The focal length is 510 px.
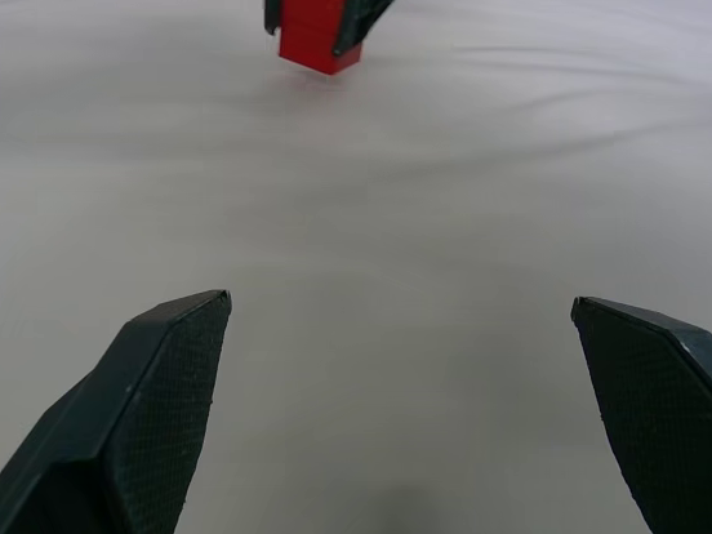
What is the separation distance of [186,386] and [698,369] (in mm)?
72

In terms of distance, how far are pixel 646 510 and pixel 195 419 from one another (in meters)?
0.070

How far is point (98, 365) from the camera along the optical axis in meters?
0.067

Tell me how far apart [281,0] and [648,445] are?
0.246m

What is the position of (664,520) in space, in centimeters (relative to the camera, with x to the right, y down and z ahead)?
(4.3, 3.5, 6.8)

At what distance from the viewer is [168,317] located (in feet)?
0.255

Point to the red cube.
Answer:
(320, 18)

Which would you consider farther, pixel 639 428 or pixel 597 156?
pixel 597 156

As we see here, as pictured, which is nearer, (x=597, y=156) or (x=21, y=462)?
(x=21, y=462)

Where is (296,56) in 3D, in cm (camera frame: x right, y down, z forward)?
(-3.1, -10.9, 26.5)

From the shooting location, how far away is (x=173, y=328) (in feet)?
0.244

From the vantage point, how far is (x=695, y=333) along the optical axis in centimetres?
7.2

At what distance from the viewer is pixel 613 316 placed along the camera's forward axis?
8.3 centimetres

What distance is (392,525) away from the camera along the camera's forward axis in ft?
0.334

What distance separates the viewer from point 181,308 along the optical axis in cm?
8.5

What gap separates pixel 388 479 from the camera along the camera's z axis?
0.358ft

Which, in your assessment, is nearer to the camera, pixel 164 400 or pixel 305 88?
pixel 164 400
